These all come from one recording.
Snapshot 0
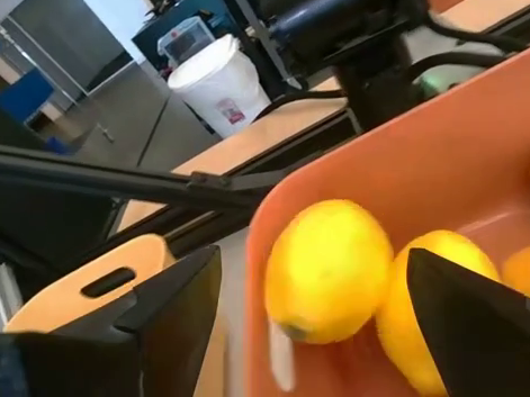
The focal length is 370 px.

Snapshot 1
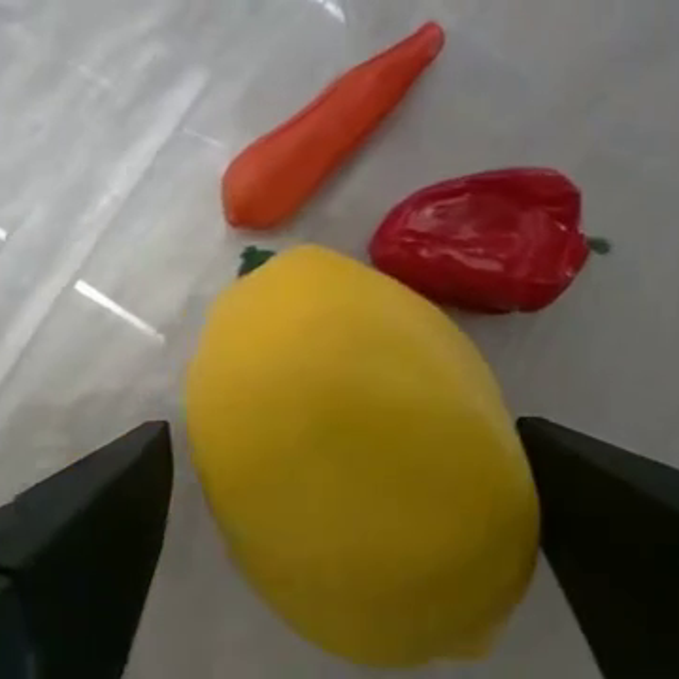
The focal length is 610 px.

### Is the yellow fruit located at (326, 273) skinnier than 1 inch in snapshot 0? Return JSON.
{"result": false}

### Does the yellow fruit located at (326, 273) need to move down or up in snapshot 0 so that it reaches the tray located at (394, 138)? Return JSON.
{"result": "up"}

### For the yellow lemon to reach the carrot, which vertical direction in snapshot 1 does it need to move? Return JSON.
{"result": "up"}

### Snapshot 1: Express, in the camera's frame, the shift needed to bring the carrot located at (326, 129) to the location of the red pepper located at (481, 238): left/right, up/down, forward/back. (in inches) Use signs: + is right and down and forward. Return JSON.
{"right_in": 1.0, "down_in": 0.9, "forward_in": -0.3}

